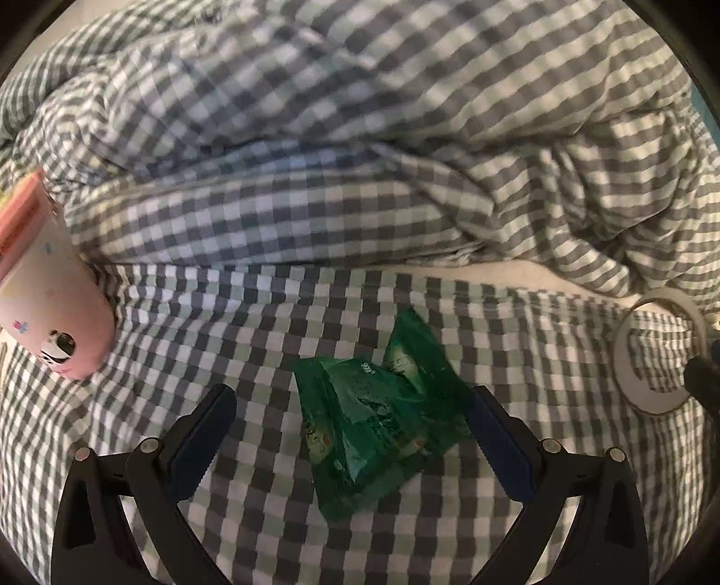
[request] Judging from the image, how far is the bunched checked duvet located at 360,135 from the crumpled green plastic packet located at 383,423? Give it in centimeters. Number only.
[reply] 13.1
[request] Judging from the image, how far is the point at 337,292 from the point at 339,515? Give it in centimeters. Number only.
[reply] 11.6
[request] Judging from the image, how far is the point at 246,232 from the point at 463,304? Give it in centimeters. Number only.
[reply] 13.4
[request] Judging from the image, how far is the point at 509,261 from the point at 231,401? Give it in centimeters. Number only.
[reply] 20.0
